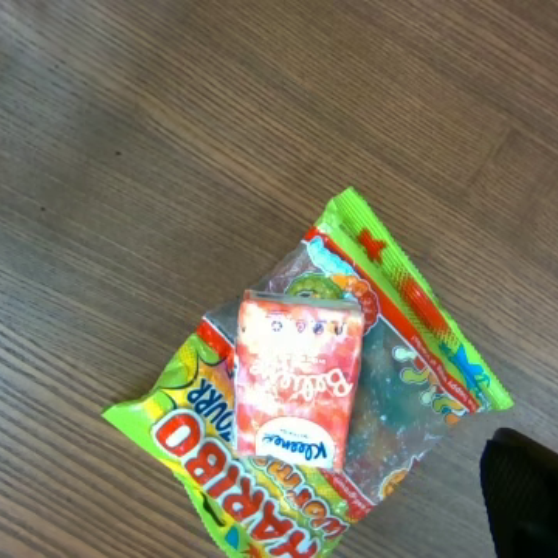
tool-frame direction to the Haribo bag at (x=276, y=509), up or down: down
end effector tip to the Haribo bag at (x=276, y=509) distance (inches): 7
